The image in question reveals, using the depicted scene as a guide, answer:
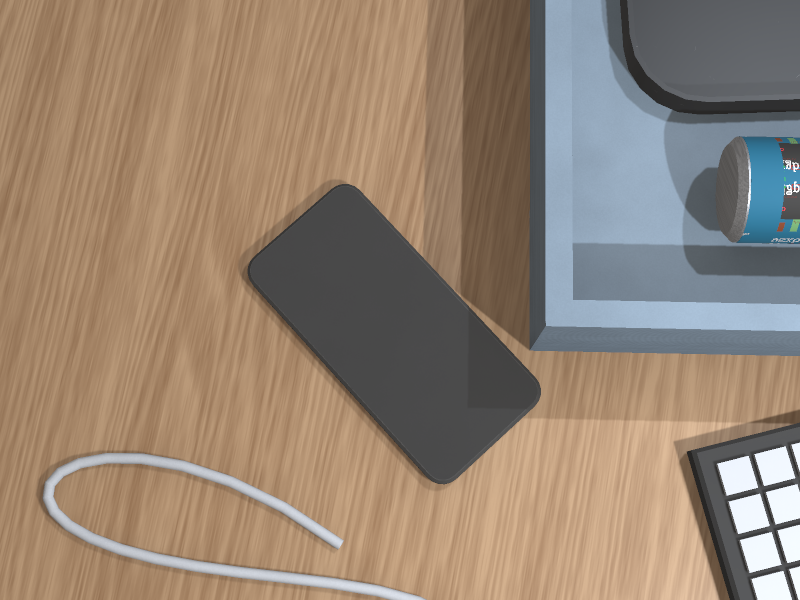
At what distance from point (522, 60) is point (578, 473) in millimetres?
221

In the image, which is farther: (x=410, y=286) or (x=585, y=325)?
(x=410, y=286)

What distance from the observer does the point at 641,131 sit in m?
0.657

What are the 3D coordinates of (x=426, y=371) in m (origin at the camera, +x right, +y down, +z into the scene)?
(0.013, 0.036, 0.628)

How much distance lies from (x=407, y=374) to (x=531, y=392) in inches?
2.48

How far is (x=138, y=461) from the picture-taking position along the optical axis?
623mm

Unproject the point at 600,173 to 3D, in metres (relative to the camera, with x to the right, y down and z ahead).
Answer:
(0.105, -0.066, 0.652)

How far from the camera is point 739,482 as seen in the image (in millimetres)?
608

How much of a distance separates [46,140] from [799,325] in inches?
15.50

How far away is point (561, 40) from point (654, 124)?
0.094 meters

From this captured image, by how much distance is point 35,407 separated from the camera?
633 mm

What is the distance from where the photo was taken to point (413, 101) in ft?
2.177

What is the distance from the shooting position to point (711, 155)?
0.654 metres

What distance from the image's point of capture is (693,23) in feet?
2.181

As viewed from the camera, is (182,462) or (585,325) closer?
(585,325)

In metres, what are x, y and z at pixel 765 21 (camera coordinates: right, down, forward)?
(0.196, -0.149, 0.665)

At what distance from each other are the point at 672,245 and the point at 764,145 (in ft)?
0.233

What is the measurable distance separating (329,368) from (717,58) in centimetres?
26.4

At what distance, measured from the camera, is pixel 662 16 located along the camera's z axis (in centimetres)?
66.6

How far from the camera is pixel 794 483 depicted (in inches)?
24.04
